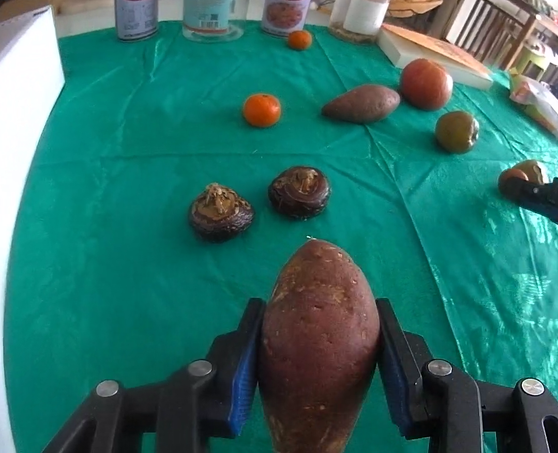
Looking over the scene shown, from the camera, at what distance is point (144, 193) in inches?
8.61

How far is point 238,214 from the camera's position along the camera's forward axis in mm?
192

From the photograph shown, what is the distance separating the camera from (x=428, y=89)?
31.4 cm

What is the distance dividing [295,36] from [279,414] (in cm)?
41.9

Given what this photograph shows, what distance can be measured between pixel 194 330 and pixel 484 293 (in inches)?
8.38

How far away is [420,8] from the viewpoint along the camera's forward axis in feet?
4.49

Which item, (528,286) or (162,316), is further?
(528,286)

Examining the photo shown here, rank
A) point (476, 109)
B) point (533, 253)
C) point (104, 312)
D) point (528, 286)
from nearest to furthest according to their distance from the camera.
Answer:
point (104, 312)
point (528, 286)
point (533, 253)
point (476, 109)

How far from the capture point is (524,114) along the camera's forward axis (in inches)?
16.94

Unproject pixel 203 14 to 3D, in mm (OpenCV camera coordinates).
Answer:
(-102, -263, 328)

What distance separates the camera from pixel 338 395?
81 millimetres

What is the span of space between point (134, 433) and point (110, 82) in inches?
13.51

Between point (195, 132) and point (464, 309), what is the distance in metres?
0.26

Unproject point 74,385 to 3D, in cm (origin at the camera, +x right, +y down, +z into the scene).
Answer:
(-12.1, 9.0, 13.9)

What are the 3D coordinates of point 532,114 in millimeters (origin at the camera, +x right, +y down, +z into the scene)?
(456, -208, 421)

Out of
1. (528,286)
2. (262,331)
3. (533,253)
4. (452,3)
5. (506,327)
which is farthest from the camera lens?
(452,3)

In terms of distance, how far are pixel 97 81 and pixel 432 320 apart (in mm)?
397

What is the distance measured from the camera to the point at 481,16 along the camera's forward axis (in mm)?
1509

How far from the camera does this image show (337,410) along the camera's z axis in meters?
0.08

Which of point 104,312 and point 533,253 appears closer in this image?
point 104,312

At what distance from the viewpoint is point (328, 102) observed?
31.6 centimetres

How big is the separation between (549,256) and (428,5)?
178.6cm

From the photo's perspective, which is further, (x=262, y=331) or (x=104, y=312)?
(x=104, y=312)
